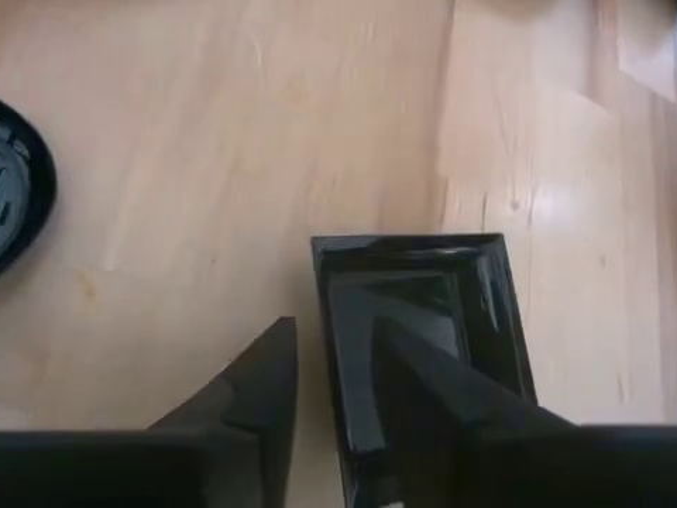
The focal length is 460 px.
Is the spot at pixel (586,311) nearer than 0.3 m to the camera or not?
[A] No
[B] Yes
B
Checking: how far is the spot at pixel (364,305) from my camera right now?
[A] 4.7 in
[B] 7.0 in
A
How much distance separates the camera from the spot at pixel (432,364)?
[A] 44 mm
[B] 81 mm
B
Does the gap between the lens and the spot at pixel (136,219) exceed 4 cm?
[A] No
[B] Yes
B
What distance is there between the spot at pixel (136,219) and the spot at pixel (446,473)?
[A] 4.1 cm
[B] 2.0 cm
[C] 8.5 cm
C
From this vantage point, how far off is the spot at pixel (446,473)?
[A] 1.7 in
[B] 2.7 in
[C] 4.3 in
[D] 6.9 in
B
